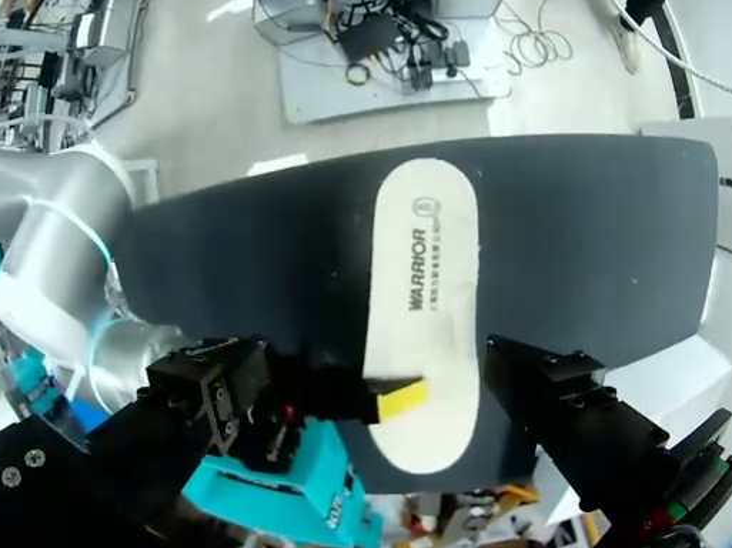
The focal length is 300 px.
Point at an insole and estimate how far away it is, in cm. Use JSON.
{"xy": [427, 217], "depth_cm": 18.4}
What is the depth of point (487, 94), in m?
0.880
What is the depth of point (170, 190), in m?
1.188
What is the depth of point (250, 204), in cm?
37.8
